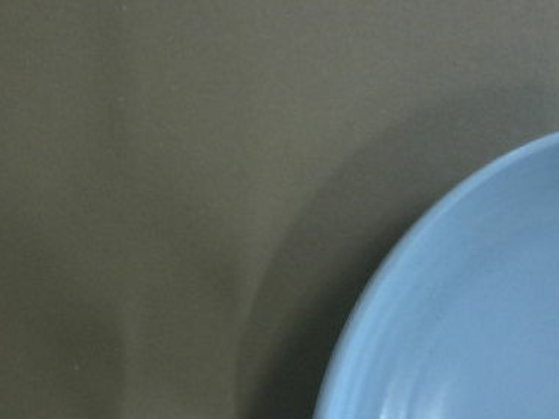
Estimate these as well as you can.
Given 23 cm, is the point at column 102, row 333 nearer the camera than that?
yes
